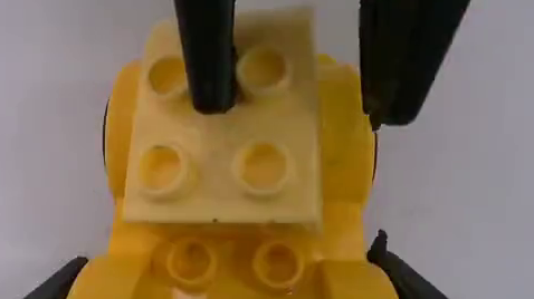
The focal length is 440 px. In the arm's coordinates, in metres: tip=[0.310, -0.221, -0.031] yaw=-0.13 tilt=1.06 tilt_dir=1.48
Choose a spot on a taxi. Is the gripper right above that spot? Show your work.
Taxi: pixel (237, 251)
Spot straight below the gripper: (231, 278)
Offset right in the image ≈ 0.002 m
Offset up in the image ≈ 0.000 m
Image right, in the arm's axes = (cos(yaw), sin(yaw)) = (cos(-0.13), sin(-0.13)) = (0.992, -0.130)
Image up, in the arm's axes = (-sin(yaw), cos(yaw)) = (0.130, 0.992)
Move = offset right * image right + offset up * image up = 0.002 * (0.992, -0.130) + 0.000 * (0.130, 0.992) = (0.002, 0.000) m
Goal = tip + move = (0.310, -0.221) + (0.002, 0.000) = (0.312, -0.221) m
Distance to move = sqrt(0.002^2 + 0.000^2) = 0.002 m
Lined up (within 0.02 m)? 0.002 < 0.02, so yes
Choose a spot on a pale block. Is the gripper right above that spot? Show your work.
Pale block: pixel (293, 128)
Spot straight below the gripper: (231, 278)
Offset right in the image ≈ 0.013 m
Offset up in the image ≈ 0.016 m
Image right, in the arm's axes = (cos(yaw), sin(yaw)) = (cos(-0.13), sin(-0.13)) = (0.992, -0.130)
Image up, in the arm's axes = (-sin(yaw), cos(yaw)) = (0.130, 0.992)
Move = offset right * image right + offset up * image up = 0.013 * (0.992, -0.130) + 0.016 * (0.130, 0.992) = (0.015, 0.014) m
Goal = tip + move = (0.310, -0.221) + (0.015, 0.014) = (0.325, -0.207) m
Distance to move = sqrt(0.015^2 + 0.014^2) = 0.021 m
Lined up (within 0.02 m)? 0.021 >= 0.02, so no
